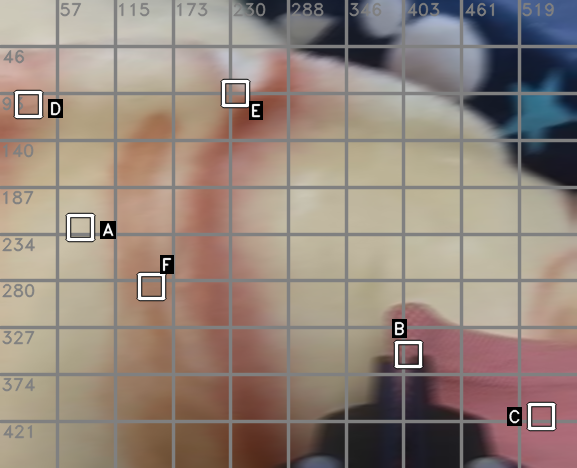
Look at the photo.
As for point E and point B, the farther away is point E.
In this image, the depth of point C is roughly 150 mm.
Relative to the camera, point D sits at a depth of 126 mm.
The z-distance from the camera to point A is 124 mm.
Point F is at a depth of 124 mm.
